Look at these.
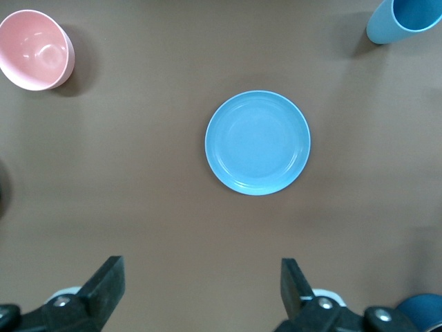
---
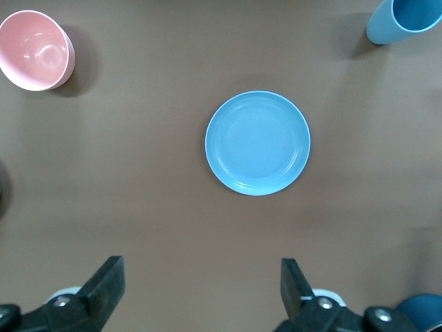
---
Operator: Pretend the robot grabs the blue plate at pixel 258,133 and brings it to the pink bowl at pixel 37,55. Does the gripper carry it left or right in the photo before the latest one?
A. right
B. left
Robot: B
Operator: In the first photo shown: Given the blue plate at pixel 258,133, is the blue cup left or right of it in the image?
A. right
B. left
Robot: A
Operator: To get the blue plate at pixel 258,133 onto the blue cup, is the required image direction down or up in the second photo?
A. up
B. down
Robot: A
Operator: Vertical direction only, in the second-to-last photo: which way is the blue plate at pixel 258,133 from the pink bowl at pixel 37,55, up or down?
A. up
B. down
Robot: B
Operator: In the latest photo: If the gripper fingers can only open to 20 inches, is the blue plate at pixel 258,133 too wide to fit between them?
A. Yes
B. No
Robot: B
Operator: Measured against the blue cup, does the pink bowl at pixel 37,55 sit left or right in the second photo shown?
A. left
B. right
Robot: A
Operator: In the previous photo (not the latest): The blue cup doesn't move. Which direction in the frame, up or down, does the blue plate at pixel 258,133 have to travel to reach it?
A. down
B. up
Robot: B
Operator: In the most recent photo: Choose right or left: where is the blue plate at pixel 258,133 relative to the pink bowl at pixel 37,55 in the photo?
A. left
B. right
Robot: B
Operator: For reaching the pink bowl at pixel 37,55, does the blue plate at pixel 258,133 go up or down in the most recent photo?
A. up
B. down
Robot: A
